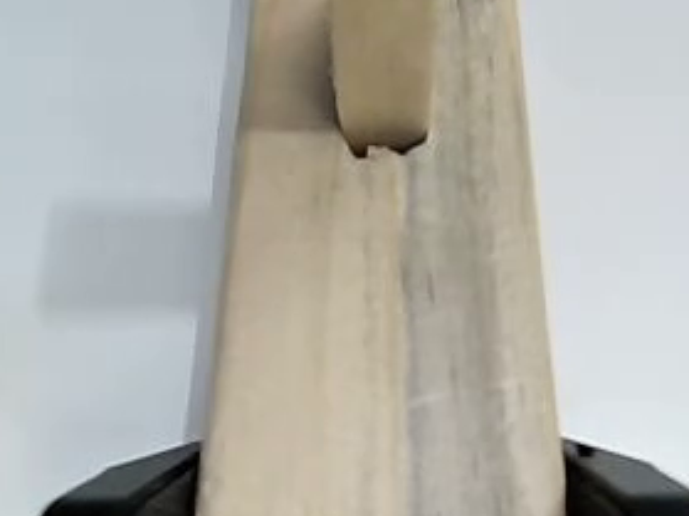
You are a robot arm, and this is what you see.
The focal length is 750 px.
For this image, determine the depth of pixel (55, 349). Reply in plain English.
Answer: Close to 13.7 centimeters.
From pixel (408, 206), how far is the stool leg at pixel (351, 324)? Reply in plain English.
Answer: It's about 1.9 centimeters.
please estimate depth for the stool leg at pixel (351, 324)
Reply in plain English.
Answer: About 9.4 centimeters from the camera.
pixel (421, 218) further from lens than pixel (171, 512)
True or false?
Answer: true
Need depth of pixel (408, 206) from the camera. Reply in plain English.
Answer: It's roughly 10.3 centimeters from the lens.
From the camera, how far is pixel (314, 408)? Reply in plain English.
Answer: That's 8.8 centimeters.
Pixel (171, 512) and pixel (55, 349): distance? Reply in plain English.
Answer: Roughly 6.7 centimeters.
